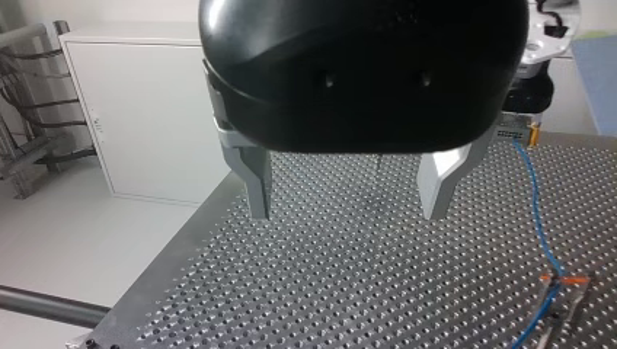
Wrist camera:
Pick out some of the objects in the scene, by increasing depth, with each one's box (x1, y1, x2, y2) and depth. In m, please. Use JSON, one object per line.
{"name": "black metal pipe", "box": [0, 285, 111, 329], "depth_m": 0.572}
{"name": "gray metal frame", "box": [90, 134, 617, 349], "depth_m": 0.596}
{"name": "white metal cabinet", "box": [63, 23, 228, 205], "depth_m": 1.679}
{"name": "gray metal frame", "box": [0, 20, 68, 199], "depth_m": 2.021}
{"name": "black metal pipe", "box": [35, 148, 97, 164], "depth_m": 2.184}

